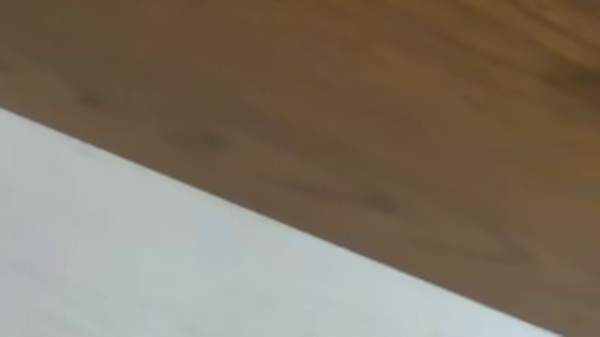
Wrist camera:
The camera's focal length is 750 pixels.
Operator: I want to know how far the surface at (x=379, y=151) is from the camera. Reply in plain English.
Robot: Close to 18.8 inches.
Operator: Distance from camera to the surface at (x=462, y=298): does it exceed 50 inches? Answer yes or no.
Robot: No.
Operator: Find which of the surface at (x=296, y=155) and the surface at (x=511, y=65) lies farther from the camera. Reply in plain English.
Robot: The surface at (x=296, y=155) lies farther out.
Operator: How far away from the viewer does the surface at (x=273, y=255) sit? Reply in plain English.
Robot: I'd say 24.3 inches.
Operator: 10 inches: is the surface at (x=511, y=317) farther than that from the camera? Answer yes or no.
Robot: Yes.
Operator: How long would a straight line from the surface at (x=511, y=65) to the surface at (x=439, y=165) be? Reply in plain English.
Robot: Straight line: 4.5 inches.
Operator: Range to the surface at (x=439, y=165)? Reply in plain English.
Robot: Approximately 18.5 inches.
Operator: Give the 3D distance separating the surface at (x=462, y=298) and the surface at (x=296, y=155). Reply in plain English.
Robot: It comes to 8.5 inches.
